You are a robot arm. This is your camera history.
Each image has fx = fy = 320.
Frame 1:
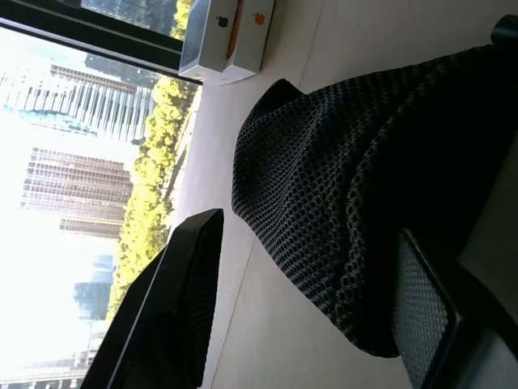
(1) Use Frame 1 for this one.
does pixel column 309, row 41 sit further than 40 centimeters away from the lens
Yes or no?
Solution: No.
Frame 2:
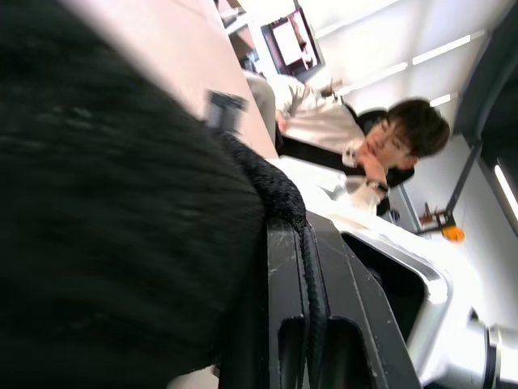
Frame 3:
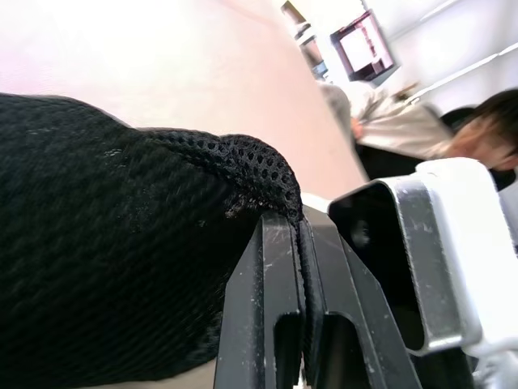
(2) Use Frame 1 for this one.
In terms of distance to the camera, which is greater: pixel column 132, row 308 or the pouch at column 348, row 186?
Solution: The pouch at column 348, row 186.
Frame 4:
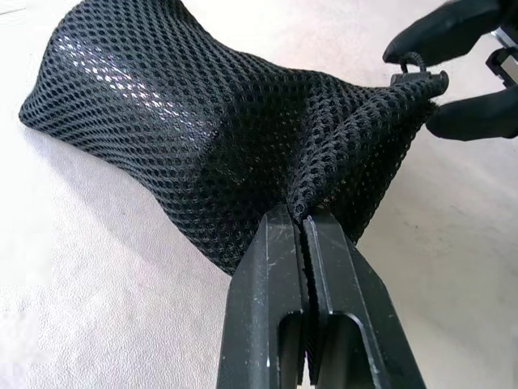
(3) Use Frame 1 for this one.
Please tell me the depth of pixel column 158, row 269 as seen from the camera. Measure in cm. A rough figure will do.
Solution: 7 centimeters.
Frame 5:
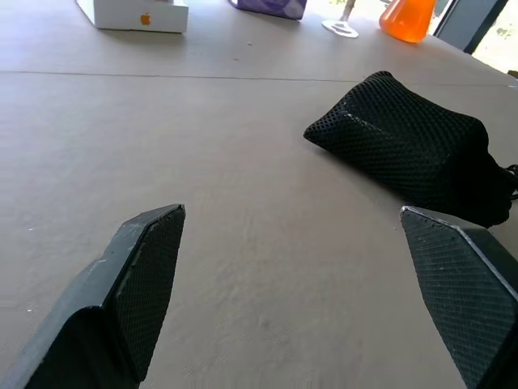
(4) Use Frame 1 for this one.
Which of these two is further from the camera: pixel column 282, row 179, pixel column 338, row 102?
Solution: Pixel column 282, row 179.
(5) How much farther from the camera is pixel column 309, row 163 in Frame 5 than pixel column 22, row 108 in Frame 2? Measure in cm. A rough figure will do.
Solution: 15 centimeters.
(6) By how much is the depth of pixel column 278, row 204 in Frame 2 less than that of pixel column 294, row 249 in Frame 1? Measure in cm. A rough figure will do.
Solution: 4 centimeters.
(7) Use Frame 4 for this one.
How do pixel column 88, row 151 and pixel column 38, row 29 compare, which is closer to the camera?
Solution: Pixel column 88, row 151.
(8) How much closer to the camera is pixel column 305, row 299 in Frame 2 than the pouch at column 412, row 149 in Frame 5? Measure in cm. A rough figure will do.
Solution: 13 centimeters.
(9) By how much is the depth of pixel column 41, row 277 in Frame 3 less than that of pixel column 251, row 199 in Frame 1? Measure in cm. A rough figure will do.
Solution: 11 centimeters.
